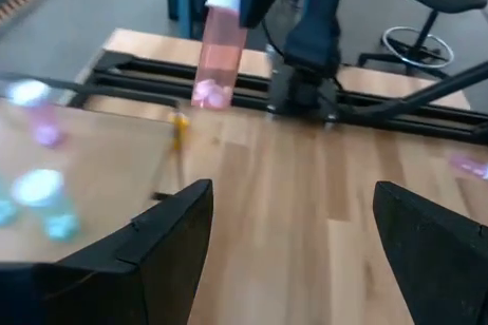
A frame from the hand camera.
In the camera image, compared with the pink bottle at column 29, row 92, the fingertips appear lower.
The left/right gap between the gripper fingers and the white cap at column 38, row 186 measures 168mm left.
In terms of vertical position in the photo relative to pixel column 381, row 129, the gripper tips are further down.
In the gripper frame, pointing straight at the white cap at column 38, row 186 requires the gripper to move down.
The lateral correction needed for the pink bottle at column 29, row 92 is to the left.
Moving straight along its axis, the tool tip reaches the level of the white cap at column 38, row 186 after 109mm.
